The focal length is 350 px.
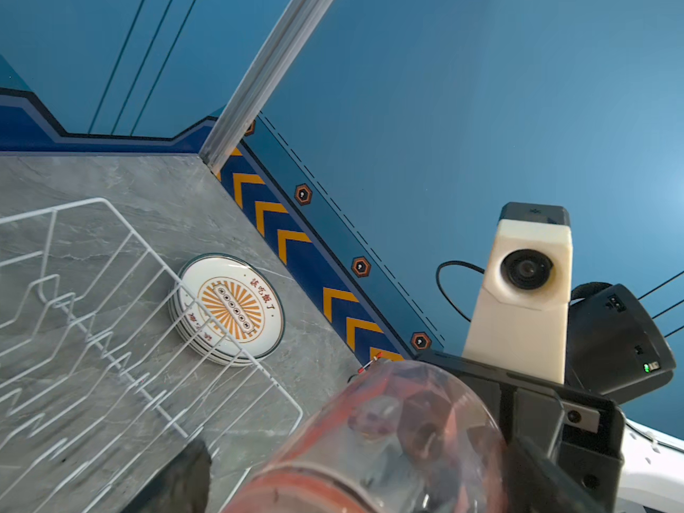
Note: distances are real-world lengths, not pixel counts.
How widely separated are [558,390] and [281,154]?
28.20 inches

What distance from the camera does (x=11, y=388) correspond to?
14.15 inches

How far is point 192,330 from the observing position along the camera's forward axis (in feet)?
1.57

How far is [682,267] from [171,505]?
0.72 metres

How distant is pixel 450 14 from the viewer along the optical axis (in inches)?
23.12

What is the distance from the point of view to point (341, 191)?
0.74m

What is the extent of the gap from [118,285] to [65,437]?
185 millimetres

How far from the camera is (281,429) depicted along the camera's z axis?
52.7 cm

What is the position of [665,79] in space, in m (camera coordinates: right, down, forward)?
(0.469, -0.240, 0.488)

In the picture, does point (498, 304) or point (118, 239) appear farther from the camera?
point (118, 239)

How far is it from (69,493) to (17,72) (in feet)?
1.51

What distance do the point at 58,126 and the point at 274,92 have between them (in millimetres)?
376

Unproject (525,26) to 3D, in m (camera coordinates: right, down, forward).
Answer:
(0.292, -0.342, 0.547)

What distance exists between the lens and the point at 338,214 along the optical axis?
760mm

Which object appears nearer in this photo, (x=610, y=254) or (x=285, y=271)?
(x=610, y=254)

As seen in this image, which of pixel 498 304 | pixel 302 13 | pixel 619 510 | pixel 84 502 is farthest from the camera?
pixel 302 13

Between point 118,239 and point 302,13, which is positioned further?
point 302,13

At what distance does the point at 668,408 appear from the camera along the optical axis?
57.5 centimetres

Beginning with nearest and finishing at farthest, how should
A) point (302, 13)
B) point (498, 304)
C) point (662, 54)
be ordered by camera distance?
point (498, 304)
point (662, 54)
point (302, 13)

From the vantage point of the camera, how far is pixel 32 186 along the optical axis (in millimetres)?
499

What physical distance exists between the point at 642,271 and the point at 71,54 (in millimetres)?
888

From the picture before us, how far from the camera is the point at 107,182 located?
0.59m

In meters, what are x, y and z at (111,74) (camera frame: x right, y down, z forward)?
(-0.341, -0.254, 0.547)
